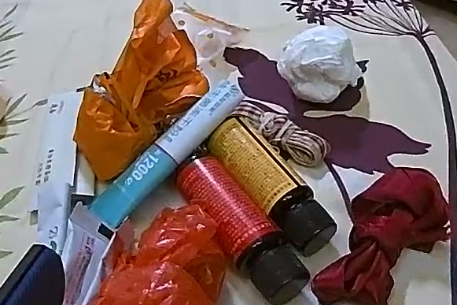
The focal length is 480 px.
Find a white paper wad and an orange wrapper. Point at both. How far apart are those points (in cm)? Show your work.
White paper wad: at (321, 65), depth: about 24.9 cm
Orange wrapper: at (139, 91), depth: about 22.4 cm
Offset in the image plane: about 9.0 cm
Depth offset = 24.9 - 22.4 = 2.5 cm
Straight-line distance = sqrt(offset in the image plane^2 + depth offset^2) = sqrt(9.0^2 + 2.5^2) = 9.3 cm
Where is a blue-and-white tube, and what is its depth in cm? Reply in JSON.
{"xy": [164, 157], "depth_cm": 21.0}
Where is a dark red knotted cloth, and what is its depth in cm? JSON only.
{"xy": [389, 236], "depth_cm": 18.1}
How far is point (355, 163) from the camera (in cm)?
23.6
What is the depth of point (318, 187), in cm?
22.4
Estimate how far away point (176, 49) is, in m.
0.237
